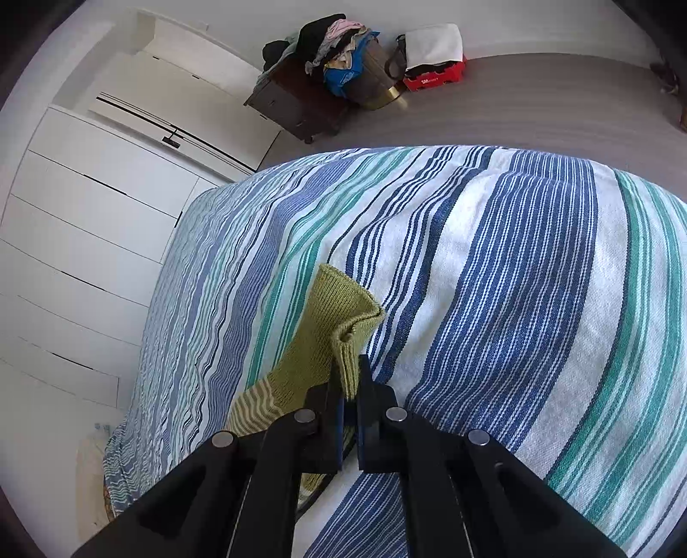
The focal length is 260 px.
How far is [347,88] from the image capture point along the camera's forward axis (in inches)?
40.07

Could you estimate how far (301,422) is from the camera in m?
0.072

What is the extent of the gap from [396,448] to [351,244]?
12.7 cm

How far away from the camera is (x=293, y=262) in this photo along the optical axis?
0.205m

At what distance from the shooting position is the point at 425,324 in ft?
0.377

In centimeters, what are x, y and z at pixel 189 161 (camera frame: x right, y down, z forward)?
(-131.7, -111.2, 170.5)

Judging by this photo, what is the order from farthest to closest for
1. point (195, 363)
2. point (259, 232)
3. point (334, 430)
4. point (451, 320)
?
1. point (195, 363)
2. point (259, 232)
3. point (451, 320)
4. point (334, 430)

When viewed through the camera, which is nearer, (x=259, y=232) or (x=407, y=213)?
(x=407, y=213)

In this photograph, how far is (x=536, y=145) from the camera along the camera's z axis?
21.64 inches

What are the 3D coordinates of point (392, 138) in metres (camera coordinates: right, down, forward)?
(0.201, -0.694, 1.016)

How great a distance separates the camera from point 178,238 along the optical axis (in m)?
1.081

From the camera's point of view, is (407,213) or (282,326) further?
(282,326)

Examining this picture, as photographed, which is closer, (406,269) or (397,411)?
(397,411)

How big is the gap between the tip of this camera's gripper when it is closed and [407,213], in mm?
92

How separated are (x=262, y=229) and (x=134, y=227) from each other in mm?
2038

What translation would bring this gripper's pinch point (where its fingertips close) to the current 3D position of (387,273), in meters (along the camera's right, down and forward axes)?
(0.020, -0.048, 0.008)

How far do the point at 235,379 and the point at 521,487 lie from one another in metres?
0.236

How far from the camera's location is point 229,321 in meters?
0.268

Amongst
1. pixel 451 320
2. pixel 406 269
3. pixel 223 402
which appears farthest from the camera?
pixel 223 402

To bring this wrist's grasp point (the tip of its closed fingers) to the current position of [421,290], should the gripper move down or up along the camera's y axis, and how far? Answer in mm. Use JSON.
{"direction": "up", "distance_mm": 38}

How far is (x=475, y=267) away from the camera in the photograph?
0.108 m

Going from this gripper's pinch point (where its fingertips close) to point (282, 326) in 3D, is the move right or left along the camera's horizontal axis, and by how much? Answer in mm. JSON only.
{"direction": "left", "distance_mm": 48}

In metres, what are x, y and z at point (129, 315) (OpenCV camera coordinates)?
(-1.831, 0.169, 1.653)

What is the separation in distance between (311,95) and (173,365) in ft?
4.456

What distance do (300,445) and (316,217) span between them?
0.184 m

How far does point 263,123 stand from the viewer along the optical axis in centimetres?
217.4

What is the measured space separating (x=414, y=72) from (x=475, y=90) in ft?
1.009
